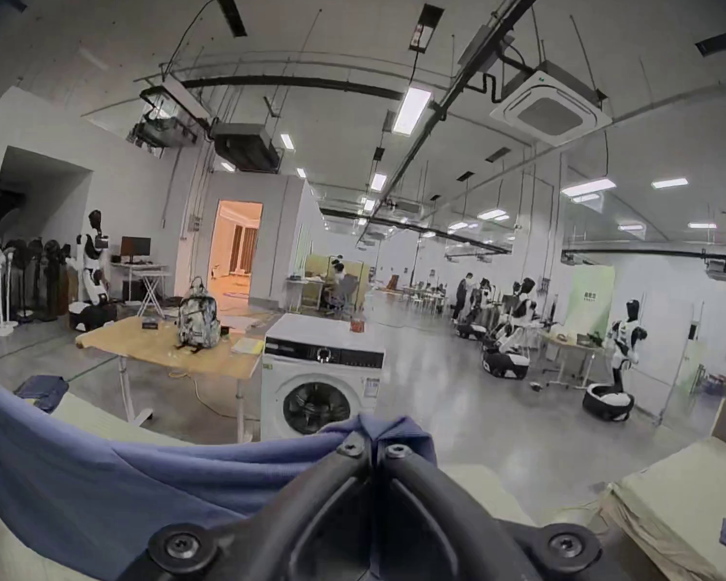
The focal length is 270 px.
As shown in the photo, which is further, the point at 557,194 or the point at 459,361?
the point at 557,194

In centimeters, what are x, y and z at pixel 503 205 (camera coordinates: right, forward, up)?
(383.7, 677.1, 242.4)

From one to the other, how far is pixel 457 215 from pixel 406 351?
17.559 ft

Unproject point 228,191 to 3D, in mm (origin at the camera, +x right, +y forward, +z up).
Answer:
(-3123, 5708, 2350)

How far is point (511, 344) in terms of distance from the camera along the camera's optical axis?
12.245 ft

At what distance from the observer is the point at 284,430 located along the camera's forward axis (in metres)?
1.270

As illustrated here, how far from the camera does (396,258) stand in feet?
25.111

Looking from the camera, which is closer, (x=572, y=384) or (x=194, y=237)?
(x=572, y=384)

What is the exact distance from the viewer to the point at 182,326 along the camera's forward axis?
1.156 meters

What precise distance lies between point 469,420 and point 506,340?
188.3 cm

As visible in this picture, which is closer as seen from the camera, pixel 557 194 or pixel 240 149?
pixel 240 149

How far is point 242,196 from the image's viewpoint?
5.762 meters

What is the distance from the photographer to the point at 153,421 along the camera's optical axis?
1.385m

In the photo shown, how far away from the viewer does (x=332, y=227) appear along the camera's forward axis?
25.312 ft

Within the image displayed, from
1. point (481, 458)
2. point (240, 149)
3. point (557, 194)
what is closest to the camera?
point (481, 458)

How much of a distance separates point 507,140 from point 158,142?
7927 millimetres

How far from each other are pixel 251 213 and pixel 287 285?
1.976 m

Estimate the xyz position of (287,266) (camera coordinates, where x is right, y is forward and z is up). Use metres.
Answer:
(-1.688, 6.018, 0.555)

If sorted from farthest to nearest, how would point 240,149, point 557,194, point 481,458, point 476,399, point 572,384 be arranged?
point 557,194, point 240,149, point 572,384, point 476,399, point 481,458

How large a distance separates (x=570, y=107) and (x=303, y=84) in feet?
10.779

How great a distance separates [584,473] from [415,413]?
1.677 m

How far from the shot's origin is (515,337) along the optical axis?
3.721m

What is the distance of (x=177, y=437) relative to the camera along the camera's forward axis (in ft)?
4.373
